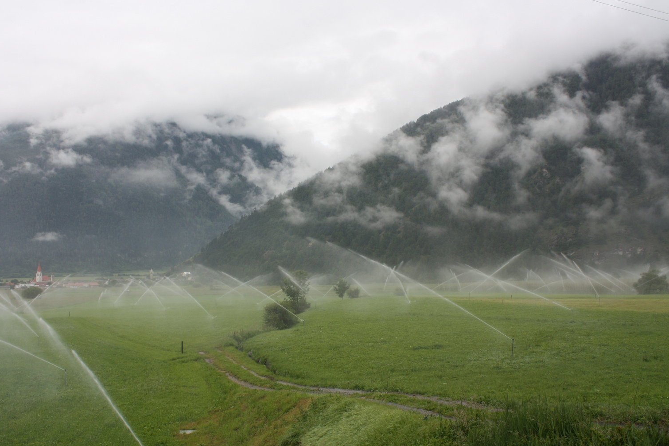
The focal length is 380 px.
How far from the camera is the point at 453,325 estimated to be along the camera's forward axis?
156 ft

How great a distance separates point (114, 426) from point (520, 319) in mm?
45797

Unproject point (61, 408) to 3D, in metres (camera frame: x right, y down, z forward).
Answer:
(-18.98, 12.95, 26.40)

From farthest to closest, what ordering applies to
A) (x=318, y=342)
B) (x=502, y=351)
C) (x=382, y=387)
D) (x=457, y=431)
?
(x=318, y=342)
(x=502, y=351)
(x=382, y=387)
(x=457, y=431)

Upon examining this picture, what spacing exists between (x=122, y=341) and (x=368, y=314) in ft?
119

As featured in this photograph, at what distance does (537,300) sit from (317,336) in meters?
53.7

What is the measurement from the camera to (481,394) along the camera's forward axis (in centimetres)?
2230

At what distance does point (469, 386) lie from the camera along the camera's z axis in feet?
80.0

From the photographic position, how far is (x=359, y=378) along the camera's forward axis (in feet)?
97.7

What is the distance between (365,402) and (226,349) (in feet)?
102

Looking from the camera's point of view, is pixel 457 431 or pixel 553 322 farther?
pixel 553 322

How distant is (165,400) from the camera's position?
30039mm

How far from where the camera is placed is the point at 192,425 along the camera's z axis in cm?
2646

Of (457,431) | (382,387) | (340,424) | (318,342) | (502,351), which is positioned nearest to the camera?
(457,431)

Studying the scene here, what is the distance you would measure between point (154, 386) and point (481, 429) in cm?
2872

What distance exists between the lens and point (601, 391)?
2149 cm

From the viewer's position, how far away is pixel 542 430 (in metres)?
13.1

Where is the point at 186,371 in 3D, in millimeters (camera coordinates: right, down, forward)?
(-15074, 15216, 38821)

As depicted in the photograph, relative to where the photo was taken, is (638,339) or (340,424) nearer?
(340,424)

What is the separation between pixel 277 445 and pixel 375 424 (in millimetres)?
6132

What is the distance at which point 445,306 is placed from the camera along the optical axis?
67.6 meters

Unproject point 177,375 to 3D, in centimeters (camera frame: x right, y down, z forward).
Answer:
(-1534, 1496, 3717)

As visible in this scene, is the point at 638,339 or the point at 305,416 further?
the point at 638,339
